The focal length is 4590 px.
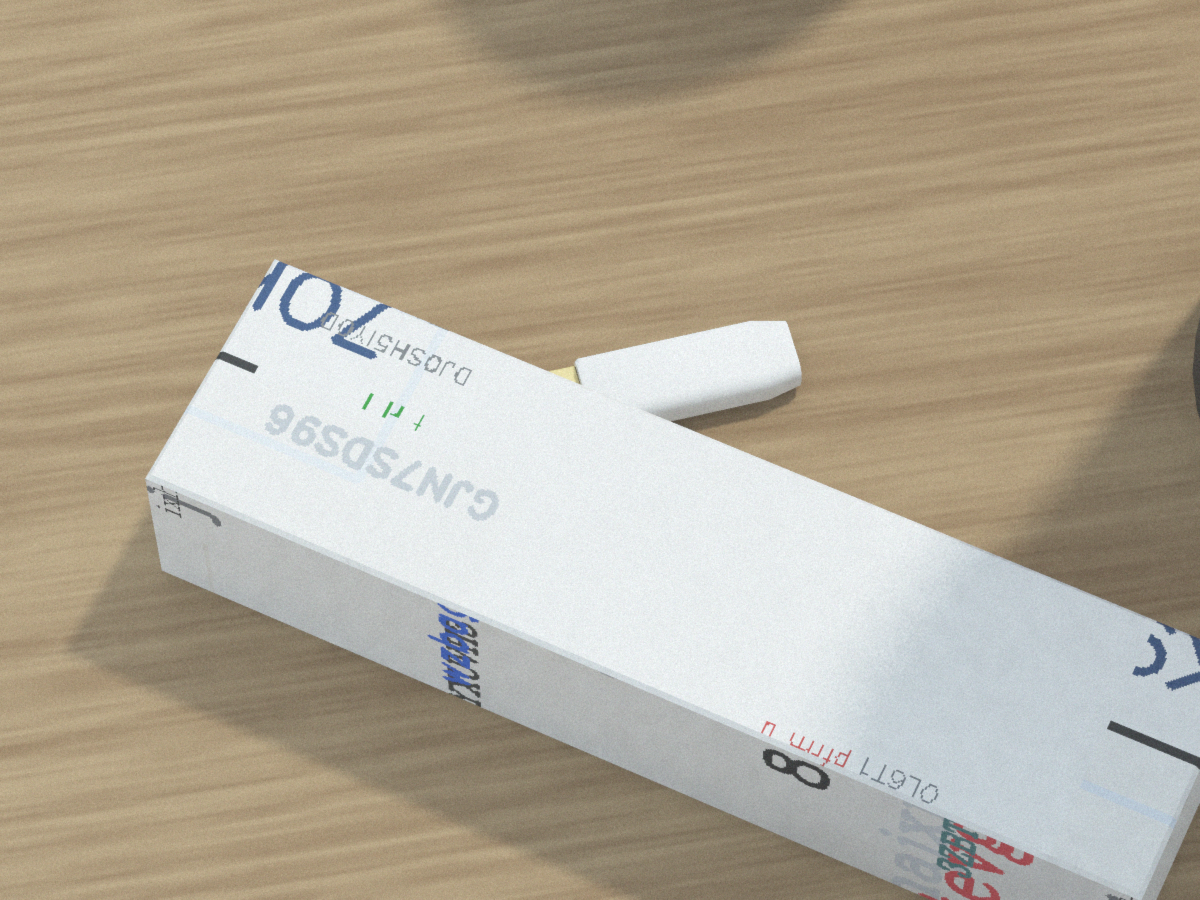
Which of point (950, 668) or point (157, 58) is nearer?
point (950, 668)

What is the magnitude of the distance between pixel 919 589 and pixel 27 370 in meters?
0.173

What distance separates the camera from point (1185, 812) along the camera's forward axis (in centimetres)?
76.1

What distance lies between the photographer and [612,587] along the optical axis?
2.520ft

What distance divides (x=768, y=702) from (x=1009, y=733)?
0.131 ft

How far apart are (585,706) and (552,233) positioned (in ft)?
0.352

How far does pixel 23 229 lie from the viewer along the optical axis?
844mm

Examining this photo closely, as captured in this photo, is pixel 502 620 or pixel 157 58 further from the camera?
pixel 157 58

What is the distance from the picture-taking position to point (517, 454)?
78.0 cm

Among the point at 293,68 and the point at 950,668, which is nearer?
the point at 950,668

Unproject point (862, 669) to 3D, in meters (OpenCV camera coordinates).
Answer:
(0.044, 0.036, 0.761)

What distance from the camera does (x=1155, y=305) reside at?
83.6 centimetres

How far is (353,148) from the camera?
0.852m

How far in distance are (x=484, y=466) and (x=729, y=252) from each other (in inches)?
3.36

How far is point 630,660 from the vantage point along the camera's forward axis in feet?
2.498

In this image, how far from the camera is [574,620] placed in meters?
0.765

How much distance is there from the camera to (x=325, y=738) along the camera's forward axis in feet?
2.605

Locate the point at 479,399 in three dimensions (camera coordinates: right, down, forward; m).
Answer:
(-0.021, -0.009, 0.785)

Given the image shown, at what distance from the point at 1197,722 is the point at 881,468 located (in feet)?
0.295

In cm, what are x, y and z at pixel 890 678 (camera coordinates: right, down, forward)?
(4.8, 3.8, 76.0)

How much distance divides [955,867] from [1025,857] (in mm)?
19
